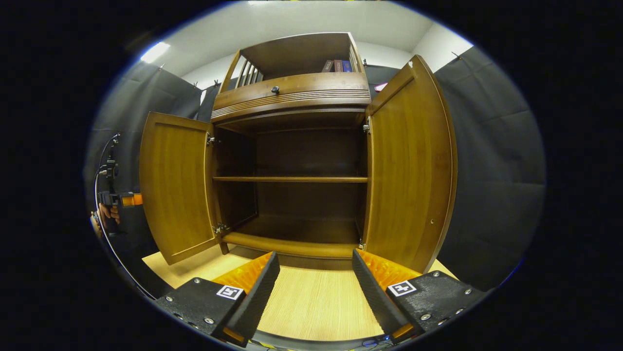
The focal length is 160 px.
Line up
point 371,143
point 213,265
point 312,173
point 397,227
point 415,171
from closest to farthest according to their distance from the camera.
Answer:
point 415,171 → point 397,227 → point 371,143 → point 213,265 → point 312,173

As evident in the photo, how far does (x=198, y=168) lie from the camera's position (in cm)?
44.4

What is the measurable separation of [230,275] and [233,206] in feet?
2.011

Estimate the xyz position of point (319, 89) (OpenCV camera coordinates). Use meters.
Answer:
(0.019, -0.299, 0.389)

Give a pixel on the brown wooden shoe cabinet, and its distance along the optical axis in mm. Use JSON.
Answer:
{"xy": [292, 98], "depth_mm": 402}

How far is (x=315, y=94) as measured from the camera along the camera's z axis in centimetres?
39.1

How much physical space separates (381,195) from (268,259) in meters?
0.269

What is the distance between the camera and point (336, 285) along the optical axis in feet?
1.269

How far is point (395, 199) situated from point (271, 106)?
42.9 cm

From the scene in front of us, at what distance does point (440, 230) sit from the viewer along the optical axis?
0.379 feet

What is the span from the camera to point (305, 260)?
0.555 metres

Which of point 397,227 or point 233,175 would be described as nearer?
point 397,227

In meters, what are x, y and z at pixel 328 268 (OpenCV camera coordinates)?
(0.060, 0.374, 0.491)

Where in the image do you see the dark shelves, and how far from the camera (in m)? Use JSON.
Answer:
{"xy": [289, 179], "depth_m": 0.428}

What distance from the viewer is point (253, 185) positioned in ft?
2.691

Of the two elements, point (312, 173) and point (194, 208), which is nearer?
point (194, 208)

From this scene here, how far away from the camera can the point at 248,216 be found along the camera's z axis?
0.747 metres

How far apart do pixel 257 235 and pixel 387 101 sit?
0.669m

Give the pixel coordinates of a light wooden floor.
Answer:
[311, 302]

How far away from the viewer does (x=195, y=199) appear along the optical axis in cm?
43.0
